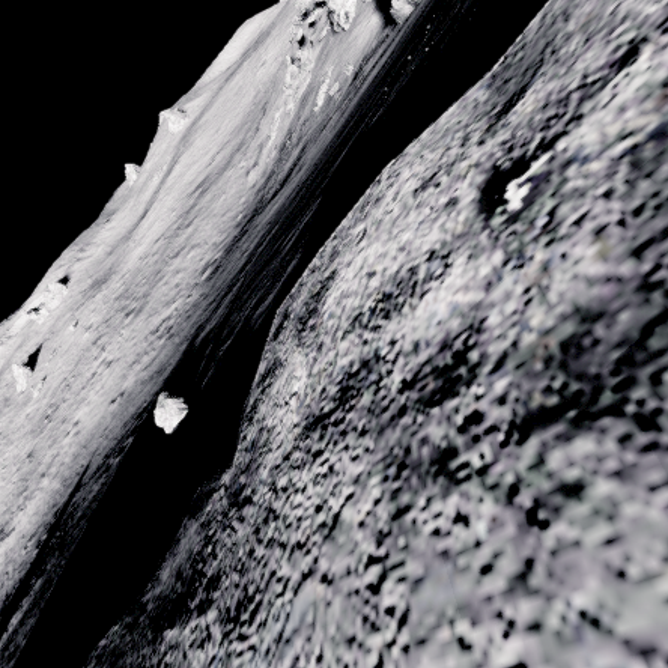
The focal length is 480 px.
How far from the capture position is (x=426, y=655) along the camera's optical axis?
37.2 inches

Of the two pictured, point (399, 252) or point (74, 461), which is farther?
point (74, 461)

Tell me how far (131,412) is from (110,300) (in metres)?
28.3

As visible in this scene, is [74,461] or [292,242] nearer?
[292,242]

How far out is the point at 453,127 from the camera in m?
1.98

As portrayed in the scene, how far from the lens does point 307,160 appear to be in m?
20.3

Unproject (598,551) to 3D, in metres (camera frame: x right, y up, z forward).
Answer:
(0.40, -0.34, 0.80)

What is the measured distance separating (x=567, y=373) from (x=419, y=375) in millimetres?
454

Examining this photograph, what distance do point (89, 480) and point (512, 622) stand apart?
21.4 m

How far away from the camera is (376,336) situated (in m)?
1.69

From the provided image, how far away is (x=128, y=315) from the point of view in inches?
1434

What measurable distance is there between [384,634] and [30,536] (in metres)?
30.0

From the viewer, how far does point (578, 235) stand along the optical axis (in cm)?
116

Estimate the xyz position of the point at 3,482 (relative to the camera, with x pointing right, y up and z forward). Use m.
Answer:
(-29.78, -13.33, 40.60)

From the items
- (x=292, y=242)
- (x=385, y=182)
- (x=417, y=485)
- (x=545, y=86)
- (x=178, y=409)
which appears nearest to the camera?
(x=417, y=485)

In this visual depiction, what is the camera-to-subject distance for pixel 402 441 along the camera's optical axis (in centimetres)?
131

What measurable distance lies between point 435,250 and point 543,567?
1012 millimetres

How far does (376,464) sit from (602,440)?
602mm

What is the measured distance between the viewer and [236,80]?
2048 inches

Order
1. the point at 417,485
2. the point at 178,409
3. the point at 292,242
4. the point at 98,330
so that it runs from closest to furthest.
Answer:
the point at 417,485
the point at 178,409
the point at 292,242
the point at 98,330

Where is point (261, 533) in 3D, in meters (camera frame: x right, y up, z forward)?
(-0.27, -0.71, 1.71)

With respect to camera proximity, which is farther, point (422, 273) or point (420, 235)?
point (420, 235)

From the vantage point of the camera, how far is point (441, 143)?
1.98 meters
